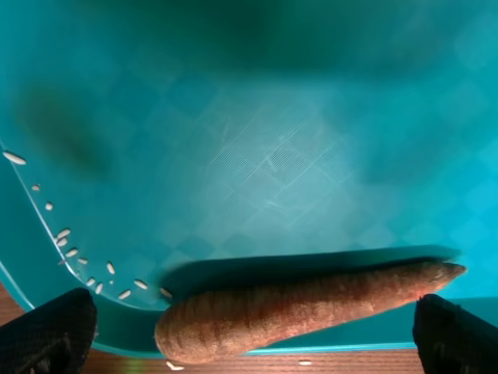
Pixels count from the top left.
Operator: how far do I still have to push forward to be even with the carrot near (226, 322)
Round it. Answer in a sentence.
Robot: The remaining forward travel before the fingers are even with the carrot is 2 centimeters.
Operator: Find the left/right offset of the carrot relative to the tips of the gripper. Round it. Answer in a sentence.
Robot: The TCP must translate sideways to align with the carrot, by 1 centimeter to the left.
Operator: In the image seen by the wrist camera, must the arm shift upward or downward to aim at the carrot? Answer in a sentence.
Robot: In the gripper's camera frame, the direction toward the carrot is down.
